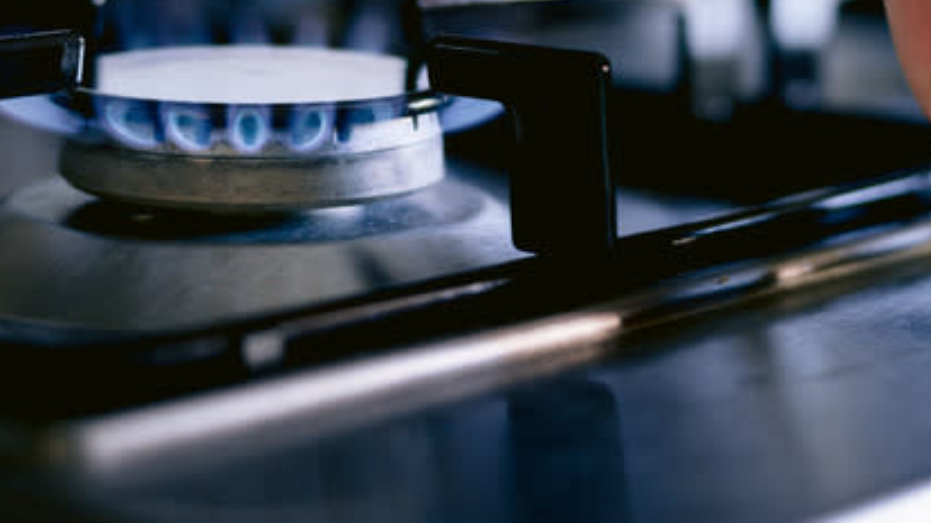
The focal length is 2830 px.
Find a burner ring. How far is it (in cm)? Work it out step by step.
Position in the image: (252, 131)
Endpoints: (68, 140), (440, 126)
Apparent size = √((440 - 68)² + (140 - 126)²) = 372 px
Physical size ≈ 7.2 cm
Distance from the camera = focal length · physical size / apparent size = 2830 · 7.2 / 372 = 54.8 cm
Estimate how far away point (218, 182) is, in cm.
53.7
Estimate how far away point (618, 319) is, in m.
0.523
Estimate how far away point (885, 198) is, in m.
0.590
